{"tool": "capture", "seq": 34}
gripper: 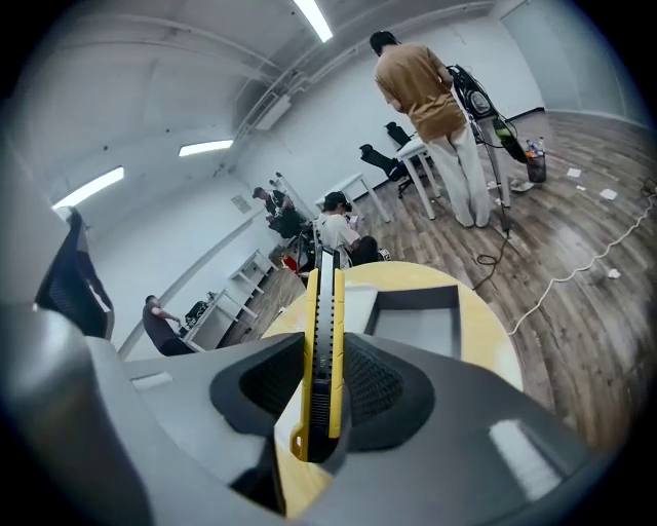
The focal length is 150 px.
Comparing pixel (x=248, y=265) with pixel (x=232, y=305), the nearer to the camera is pixel (x=232, y=305).
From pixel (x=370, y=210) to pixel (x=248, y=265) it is 9.0 ft.
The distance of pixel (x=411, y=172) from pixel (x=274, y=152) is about 10.8 ft.
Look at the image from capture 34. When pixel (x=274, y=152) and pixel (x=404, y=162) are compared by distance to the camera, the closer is pixel (x=404, y=162).
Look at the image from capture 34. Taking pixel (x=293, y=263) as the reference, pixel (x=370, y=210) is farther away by 1.3 ft.
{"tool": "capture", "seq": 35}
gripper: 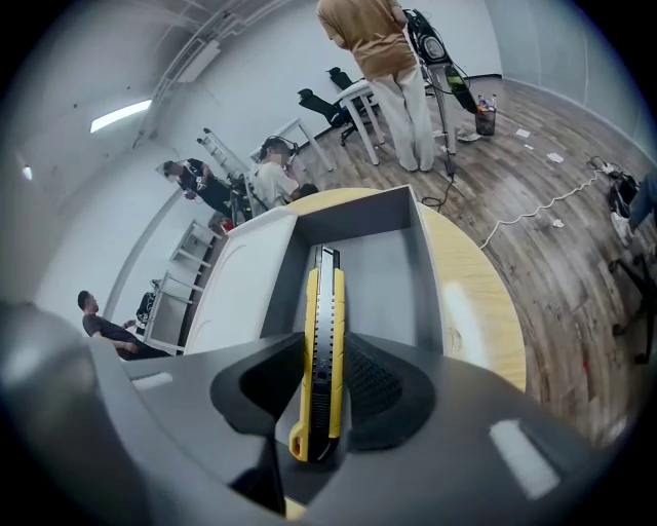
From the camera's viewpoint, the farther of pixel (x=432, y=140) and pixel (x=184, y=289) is pixel (x=184, y=289).
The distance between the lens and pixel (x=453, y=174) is 2.7 ft.
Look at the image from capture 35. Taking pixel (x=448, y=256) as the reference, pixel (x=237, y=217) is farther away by 2.7 ft.
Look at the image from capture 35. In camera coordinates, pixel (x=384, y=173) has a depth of 3.9 ft.
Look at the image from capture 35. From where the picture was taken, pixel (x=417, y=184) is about 3.2 ft away.
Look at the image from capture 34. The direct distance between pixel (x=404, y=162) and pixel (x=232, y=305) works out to 11.3 ft.
